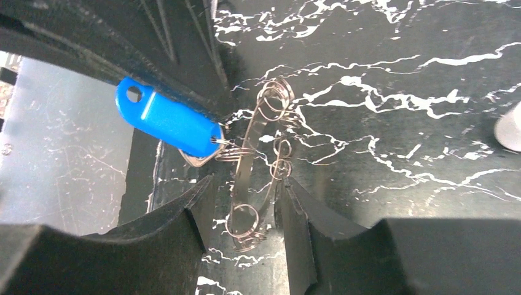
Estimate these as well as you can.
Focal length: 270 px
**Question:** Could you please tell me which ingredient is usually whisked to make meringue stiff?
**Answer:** Egg whites

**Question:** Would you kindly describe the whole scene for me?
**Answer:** Black gripper parts reach in over a dark surface with white, marble-like veins. Near them are an object with a bright blue head and some thin, coiled metal wire. Part of a pale object shows at the right edge.

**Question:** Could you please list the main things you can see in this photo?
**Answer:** Blue-headed key, coiled metal wire, black gripper fingers, marbled surface

**Question:** If I wanted my jaws lined up with the blue-headed key seen at <163, 120>, how far would I slide sideways, in mm? Answer in a sentence.
**Answer:** With respect to the gripper tips, the lateral displacement of the blue-headed key seen at <163, 120> is 31 mm to the left.

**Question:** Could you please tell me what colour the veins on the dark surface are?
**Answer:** White

